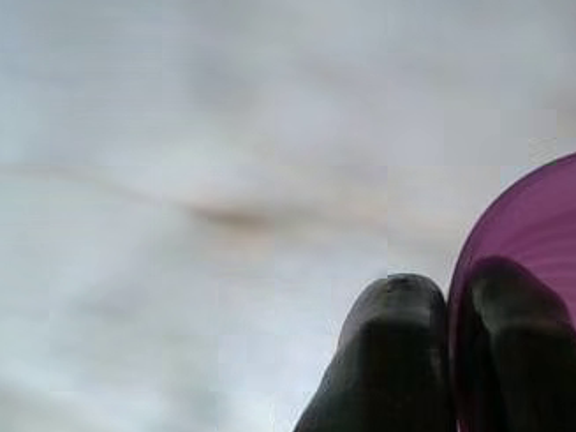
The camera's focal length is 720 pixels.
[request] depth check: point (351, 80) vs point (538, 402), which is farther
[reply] point (351, 80)
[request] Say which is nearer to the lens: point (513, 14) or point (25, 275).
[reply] point (513, 14)
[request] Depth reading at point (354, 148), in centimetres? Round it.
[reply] 86
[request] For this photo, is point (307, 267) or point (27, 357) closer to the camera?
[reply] point (307, 267)
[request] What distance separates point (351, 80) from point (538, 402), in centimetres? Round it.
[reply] 85
